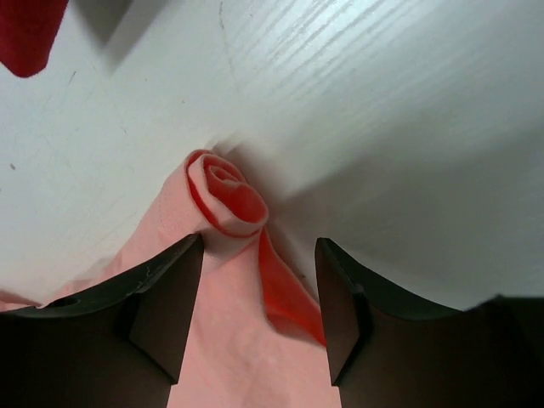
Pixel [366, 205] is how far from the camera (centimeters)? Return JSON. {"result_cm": 14.2}
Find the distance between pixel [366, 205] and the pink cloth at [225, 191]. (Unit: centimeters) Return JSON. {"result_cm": 6.0}
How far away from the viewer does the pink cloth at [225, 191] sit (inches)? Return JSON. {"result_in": 5.5}
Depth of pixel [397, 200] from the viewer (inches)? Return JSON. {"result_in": 5.3}
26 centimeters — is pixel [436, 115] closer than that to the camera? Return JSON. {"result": true}
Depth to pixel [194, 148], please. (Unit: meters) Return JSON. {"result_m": 0.175}
